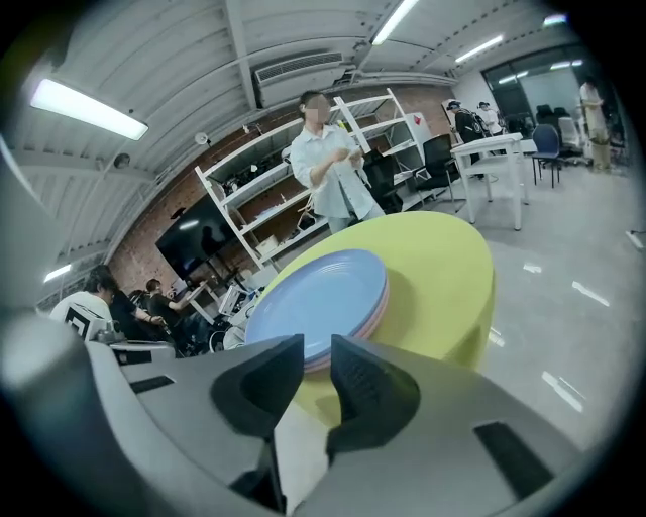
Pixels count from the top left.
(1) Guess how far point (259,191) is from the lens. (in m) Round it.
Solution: 2.10 metres
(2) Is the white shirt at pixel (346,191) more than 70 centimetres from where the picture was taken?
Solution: Yes
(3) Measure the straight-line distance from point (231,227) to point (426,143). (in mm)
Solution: 2858 millimetres
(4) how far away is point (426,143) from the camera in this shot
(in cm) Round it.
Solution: 158 centimetres
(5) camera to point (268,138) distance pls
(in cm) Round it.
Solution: 149 centimetres
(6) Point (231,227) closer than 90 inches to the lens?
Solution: Yes
